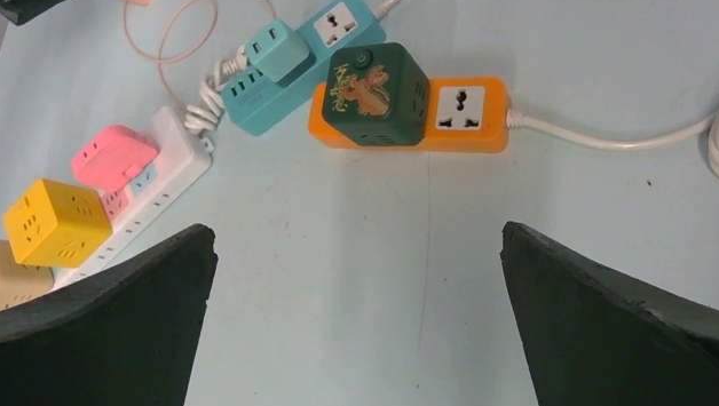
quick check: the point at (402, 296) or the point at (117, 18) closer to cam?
point at (402, 296)

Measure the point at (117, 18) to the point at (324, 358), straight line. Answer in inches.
19.8

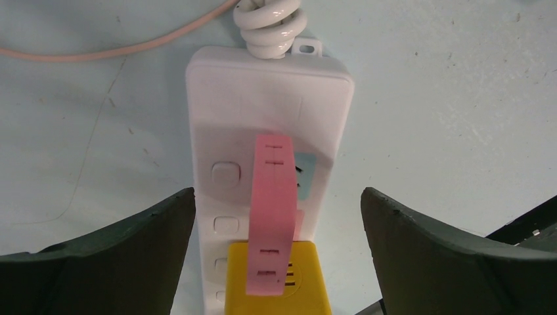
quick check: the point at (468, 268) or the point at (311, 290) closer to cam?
point at (468, 268)

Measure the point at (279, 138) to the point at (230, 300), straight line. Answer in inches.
3.8

